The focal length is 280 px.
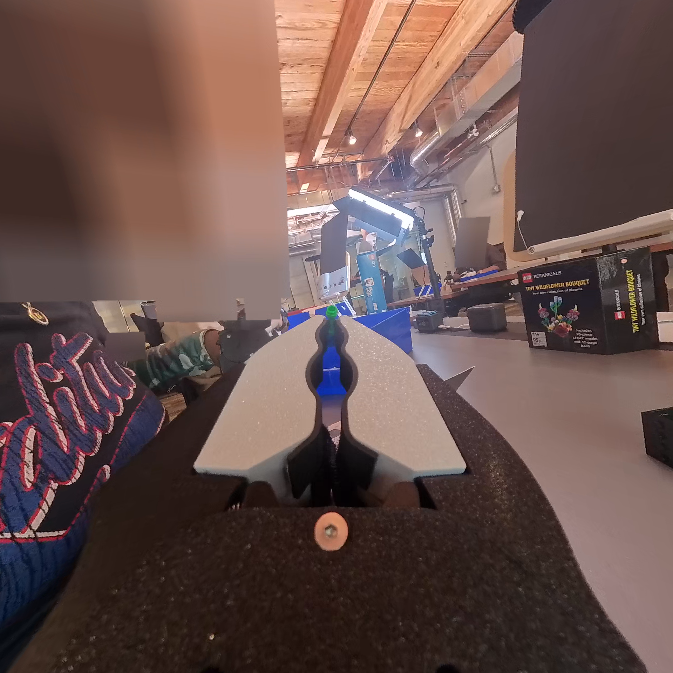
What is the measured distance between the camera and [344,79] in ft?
9.533

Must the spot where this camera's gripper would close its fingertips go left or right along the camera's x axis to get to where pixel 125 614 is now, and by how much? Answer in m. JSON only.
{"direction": "left", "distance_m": 0.029}

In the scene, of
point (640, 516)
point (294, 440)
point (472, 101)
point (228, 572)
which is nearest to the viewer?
point (228, 572)

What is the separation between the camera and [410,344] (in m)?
0.662

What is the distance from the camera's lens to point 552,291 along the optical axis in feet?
1.381

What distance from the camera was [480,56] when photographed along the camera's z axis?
3.439 meters

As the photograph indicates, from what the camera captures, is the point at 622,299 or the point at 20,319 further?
the point at 622,299

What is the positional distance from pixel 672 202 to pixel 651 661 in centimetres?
49.9

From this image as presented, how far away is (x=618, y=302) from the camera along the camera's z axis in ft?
1.192

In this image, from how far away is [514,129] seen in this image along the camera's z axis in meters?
4.368

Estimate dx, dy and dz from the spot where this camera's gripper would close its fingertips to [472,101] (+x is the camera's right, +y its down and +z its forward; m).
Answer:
(1.527, -2.628, 3.027)

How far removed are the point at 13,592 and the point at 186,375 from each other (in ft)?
1.097

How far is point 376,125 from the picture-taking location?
4.471 metres

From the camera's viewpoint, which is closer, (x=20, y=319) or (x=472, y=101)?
(x=20, y=319)

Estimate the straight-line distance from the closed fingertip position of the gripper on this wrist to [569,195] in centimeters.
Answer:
56.1

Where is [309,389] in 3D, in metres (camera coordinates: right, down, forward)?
(-0.008, 0.016, 0.085)

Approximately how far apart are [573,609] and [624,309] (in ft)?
1.533

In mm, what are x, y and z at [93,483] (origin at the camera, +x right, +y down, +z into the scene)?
(-177, 107, 205)

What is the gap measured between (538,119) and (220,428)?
0.742m

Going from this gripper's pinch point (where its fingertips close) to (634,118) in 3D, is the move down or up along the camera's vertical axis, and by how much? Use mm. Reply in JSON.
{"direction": "up", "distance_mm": 298}

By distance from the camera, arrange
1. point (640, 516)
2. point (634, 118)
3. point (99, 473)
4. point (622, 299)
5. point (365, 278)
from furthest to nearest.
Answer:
point (365, 278) > point (634, 118) > point (622, 299) > point (99, 473) > point (640, 516)

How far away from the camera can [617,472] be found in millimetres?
193

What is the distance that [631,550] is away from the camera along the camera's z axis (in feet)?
0.474

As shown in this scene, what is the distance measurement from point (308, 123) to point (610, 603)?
5001mm

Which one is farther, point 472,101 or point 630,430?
point 472,101

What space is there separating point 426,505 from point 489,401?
32.1cm

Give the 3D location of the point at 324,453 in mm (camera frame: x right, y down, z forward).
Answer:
(-11, 107, 259)
